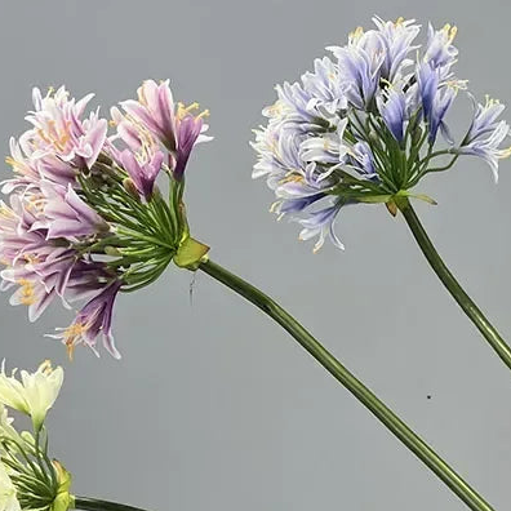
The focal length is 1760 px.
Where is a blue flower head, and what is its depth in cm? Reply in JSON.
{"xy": [369, 125], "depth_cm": 74.2}
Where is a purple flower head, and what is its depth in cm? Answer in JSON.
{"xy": [93, 205], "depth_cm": 69.6}
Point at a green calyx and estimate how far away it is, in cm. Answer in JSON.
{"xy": [61, 494], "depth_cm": 70.3}
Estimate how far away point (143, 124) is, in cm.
71.0
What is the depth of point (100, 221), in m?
0.689
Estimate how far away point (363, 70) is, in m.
0.739
